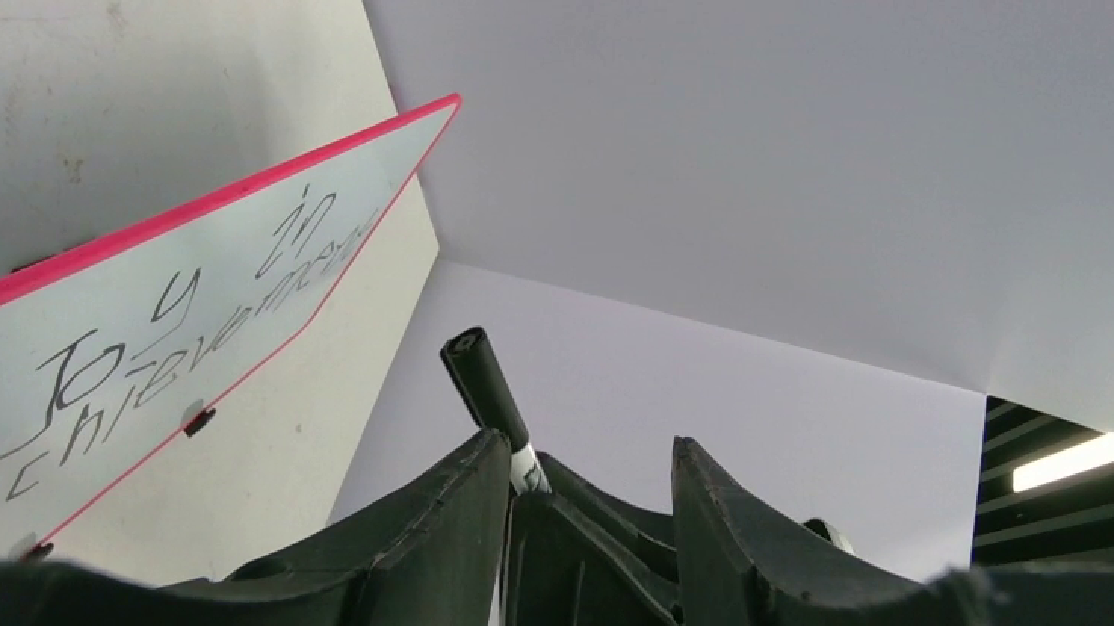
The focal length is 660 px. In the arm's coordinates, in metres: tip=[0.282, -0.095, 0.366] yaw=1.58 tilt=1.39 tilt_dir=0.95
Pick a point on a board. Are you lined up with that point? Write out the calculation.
Board: at (124, 331)
Spot straight below the gripper: left of the image
Error right in the image ≈ -0.004 m
Error up in the image ≈ -0.126 m
Image right, in the arm's axes = (cos(yaw), sin(yaw)) = (cos(1.58), sin(1.58)) = (-0.009, 1.000)
Image up, in the arm's axes = (-sin(yaw), cos(yaw)) = (-1.000, -0.009)
Move = error right × image right + error up × image up = -0.004 × (-0.009, 1.000) + (-0.126) × (-1.000, -0.009) = (0.126, -0.003) m
New position = tip + move = (0.282, -0.095) + (0.126, -0.003) = (0.408, -0.098) m
Distance to move = √(0.126² + (-0.003)²) = 0.126 m
Lined up (within 0.02 m)? 0.126 ≥ 0.02, so no
